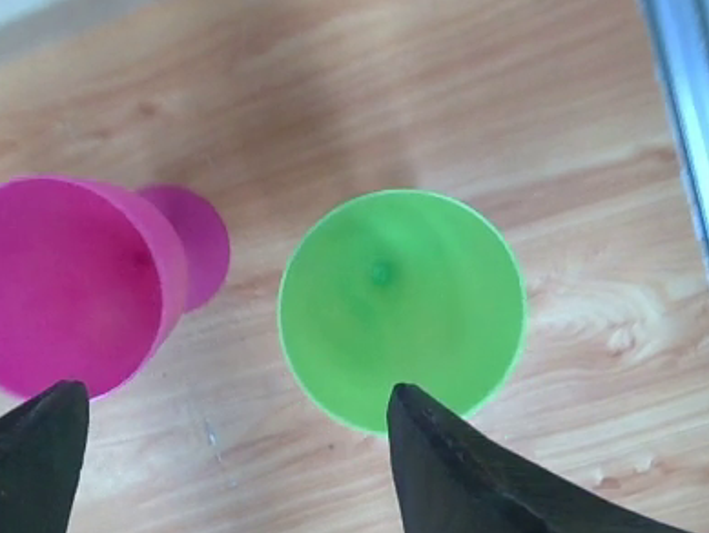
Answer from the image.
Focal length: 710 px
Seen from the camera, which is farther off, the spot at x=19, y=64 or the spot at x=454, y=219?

spot at x=19, y=64

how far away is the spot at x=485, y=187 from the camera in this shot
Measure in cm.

40.0

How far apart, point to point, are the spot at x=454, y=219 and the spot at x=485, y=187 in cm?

15.4

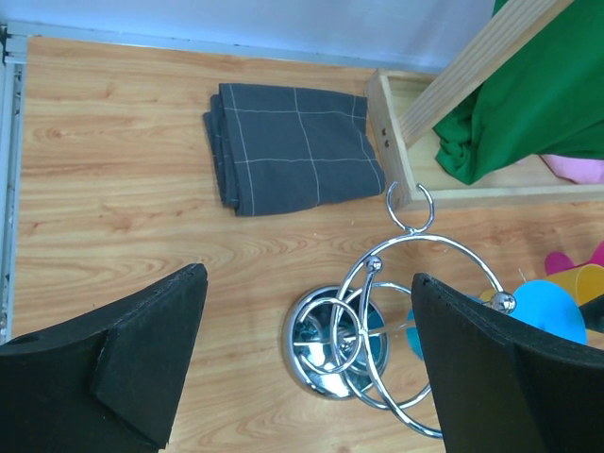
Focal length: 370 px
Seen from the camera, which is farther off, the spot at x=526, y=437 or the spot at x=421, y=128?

spot at x=421, y=128

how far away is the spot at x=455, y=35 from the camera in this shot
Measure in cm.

68.2

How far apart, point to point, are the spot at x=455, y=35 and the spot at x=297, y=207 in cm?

47.1

